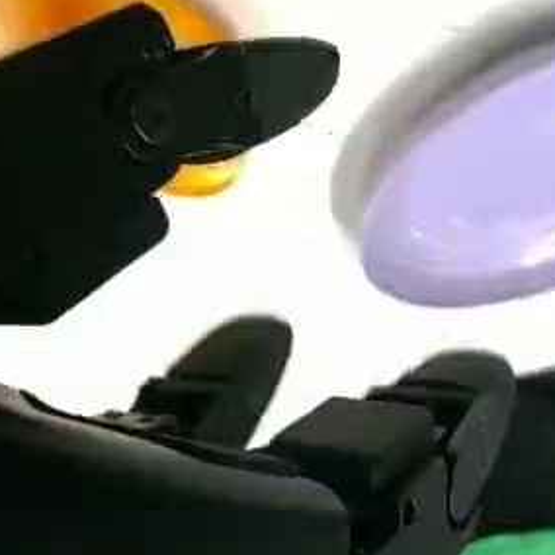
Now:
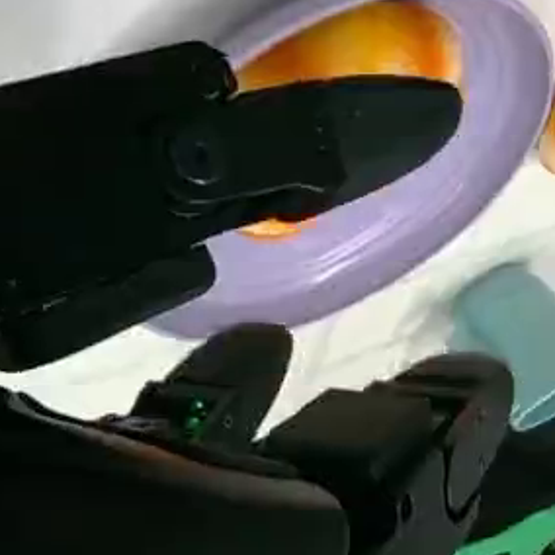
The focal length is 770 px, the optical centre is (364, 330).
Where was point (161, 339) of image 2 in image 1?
[387, 300]
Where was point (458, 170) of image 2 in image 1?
out of view
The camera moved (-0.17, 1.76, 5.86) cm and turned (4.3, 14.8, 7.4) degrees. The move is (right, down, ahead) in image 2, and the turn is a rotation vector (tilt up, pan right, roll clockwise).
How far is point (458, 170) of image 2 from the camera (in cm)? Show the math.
Same point in image 1: out of view, so can't triangulate
Estimated depth ~ 36.6 cm
